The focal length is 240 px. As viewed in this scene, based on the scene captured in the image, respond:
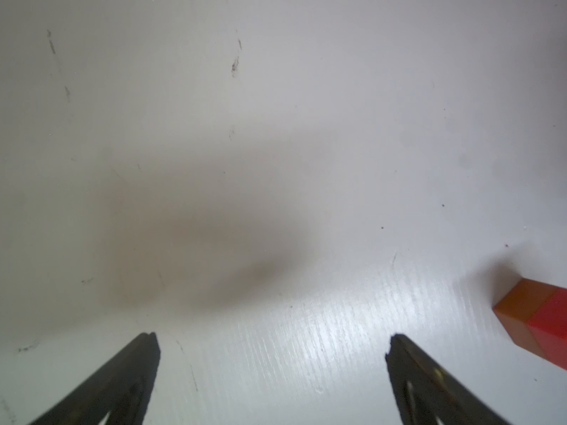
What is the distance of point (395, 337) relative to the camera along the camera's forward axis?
0.093 meters

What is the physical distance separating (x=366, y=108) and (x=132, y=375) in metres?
0.168

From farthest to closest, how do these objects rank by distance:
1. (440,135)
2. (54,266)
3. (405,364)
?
(440,135)
(54,266)
(405,364)

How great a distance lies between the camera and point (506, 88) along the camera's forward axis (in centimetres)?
16.6

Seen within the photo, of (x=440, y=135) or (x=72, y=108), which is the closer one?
(x=72, y=108)

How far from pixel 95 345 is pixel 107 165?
0.307 feet

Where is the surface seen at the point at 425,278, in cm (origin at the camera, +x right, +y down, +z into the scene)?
(9.2, 4.0, 15.9)

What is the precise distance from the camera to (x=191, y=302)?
0.135m

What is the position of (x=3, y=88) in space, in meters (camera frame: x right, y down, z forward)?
(-0.148, -0.061, 0.118)

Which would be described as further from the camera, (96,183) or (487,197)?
(487,197)

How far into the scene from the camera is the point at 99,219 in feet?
0.414

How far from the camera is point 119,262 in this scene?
12.8 centimetres

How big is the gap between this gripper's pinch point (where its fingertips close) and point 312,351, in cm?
6.4

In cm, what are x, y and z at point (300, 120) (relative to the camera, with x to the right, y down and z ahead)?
(1.0, -5.2, 14.4)

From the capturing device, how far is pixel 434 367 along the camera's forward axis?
7.6cm

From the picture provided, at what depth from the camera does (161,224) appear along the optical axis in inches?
5.18

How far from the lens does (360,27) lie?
14.9 cm

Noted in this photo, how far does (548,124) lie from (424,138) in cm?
9.4

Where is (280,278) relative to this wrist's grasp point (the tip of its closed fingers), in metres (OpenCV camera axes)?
(0.002, -0.013, 0.048)

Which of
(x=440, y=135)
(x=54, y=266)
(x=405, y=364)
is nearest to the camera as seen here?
(x=405, y=364)

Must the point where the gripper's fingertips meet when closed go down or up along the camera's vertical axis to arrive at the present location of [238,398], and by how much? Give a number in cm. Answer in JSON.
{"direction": "down", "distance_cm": 5.4}

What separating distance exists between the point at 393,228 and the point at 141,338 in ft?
0.473

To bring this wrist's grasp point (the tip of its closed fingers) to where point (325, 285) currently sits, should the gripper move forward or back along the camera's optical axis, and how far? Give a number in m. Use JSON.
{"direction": "forward", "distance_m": 0.053}

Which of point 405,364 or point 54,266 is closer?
point 405,364

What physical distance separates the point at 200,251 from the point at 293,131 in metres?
0.086

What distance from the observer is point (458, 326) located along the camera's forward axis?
0.163 meters

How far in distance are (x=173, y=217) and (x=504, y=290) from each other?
0.221 metres
